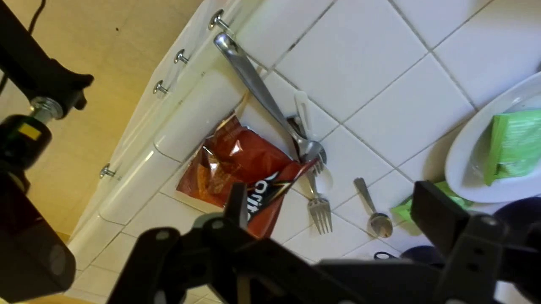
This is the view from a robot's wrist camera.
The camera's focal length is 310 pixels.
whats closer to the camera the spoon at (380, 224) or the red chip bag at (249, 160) red chip bag
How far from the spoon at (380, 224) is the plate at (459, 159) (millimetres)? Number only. 148
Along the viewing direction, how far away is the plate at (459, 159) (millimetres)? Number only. 370
